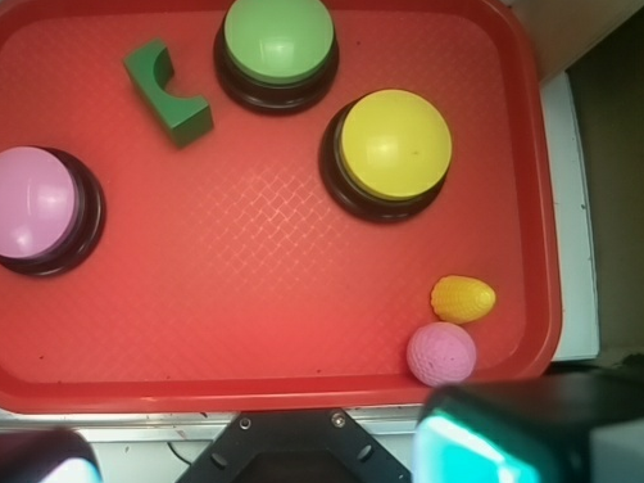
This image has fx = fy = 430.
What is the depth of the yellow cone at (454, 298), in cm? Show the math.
Physical size ≈ 3.9 cm
Endpoints: (431, 292), (492, 308)
Size in pixels = sqrt((492 - 431)^2 + (308 - 292)^2) = 63 px
Distance = focal length * physical size / size in pixels = 430 * 3.9 / 63 = 26.6 cm
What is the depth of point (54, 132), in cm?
28.9
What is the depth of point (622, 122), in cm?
26.4
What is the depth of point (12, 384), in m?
0.275
